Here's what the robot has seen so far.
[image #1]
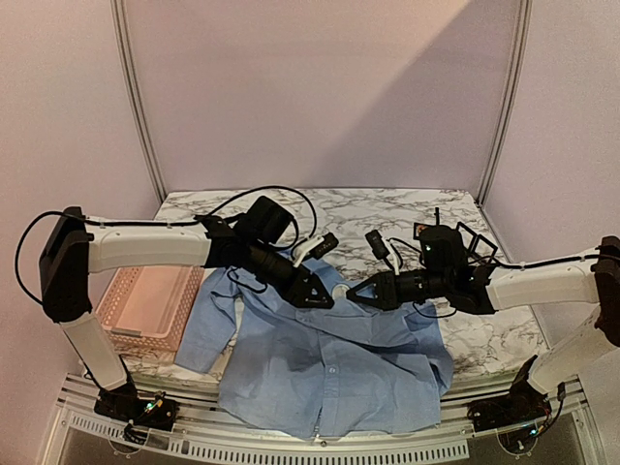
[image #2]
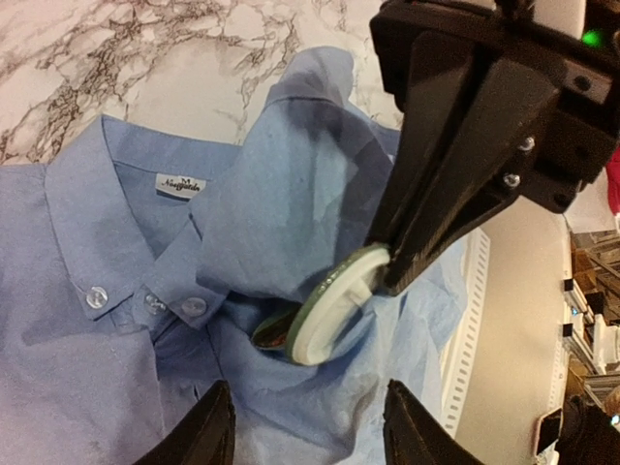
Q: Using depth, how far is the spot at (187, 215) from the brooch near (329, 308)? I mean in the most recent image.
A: 13.4 centimeters.
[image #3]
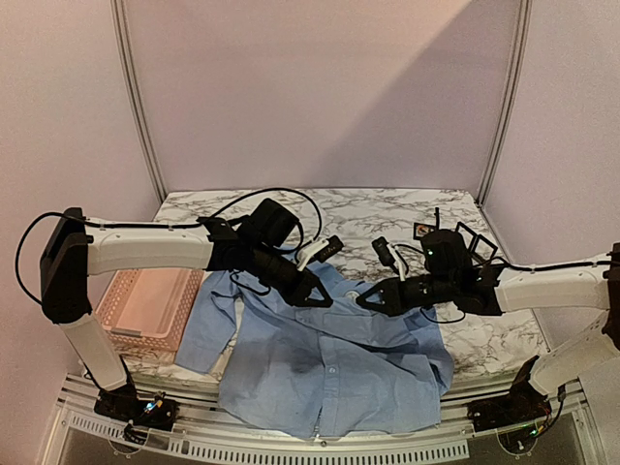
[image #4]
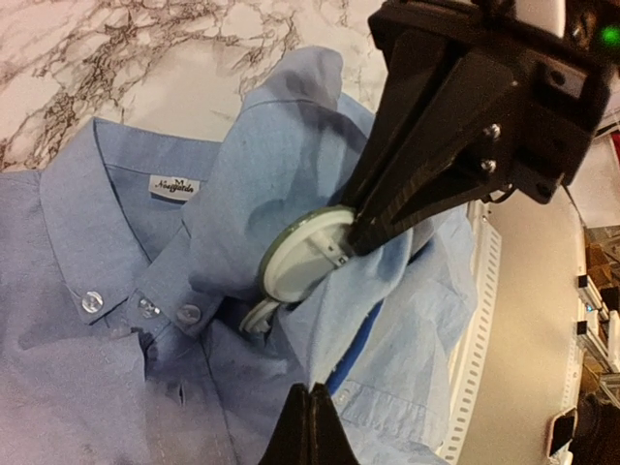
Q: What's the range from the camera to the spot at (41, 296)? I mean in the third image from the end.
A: 13.2 centimeters.
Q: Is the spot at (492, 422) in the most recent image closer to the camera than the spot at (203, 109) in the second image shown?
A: Nope.
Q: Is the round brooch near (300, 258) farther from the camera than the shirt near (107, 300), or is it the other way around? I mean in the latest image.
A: The shirt.
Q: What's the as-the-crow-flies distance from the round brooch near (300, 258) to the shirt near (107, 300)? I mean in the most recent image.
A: 11.7 centimeters.
